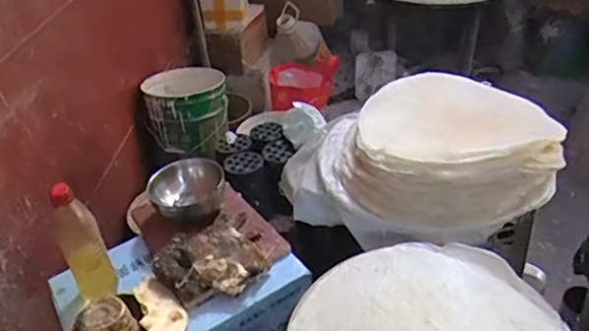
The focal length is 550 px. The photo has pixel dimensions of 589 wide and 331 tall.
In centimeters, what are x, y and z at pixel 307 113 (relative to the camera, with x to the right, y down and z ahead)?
(3.5, -13.7, 146.0)

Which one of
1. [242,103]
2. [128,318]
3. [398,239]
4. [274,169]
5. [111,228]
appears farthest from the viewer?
[242,103]

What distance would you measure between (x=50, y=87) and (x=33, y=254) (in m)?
0.44

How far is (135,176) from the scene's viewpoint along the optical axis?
2.01 metres

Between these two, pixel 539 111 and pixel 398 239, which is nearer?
pixel 398 239

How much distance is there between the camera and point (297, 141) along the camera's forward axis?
58.10 inches

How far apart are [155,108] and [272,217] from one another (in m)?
0.82

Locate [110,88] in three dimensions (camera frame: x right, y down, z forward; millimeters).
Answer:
(-632, -266, 1902)

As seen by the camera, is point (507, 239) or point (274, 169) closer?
point (507, 239)

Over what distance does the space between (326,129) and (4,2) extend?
813mm

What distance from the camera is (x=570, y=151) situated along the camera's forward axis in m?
2.52

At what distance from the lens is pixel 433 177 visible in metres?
0.95

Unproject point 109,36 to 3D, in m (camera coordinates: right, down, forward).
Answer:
(-0.632, -0.440, 1.892)

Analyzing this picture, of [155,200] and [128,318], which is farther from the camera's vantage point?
[155,200]

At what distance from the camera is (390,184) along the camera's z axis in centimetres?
102.0

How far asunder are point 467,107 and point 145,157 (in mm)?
1280

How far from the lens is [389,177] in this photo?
39.82 inches

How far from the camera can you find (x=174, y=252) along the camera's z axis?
96.0 cm

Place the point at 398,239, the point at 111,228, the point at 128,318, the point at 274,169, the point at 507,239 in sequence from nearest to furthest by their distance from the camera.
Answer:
the point at 128,318 → the point at 398,239 → the point at 507,239 → the point at 274,169 → the point at 111,228

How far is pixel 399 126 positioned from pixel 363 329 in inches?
19.42

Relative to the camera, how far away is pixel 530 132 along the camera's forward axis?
1.19 metres

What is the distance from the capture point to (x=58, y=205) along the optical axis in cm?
86.4

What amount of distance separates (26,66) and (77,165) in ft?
1.08
